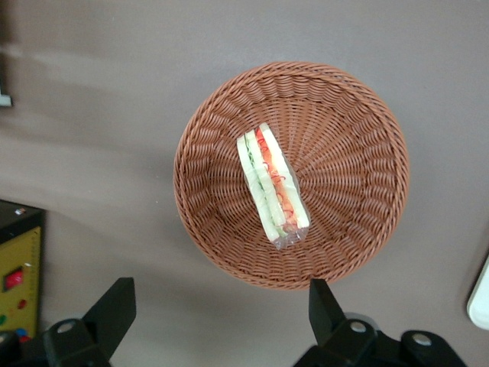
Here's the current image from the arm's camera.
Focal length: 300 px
The alignment correction needed for the sandwich at (273, 181) in the gripper's own frame is 0.043 m to the right and 0.030 m up.
From the fingertips, the distance to the basket at (359, 146) comes to 0.306 m.
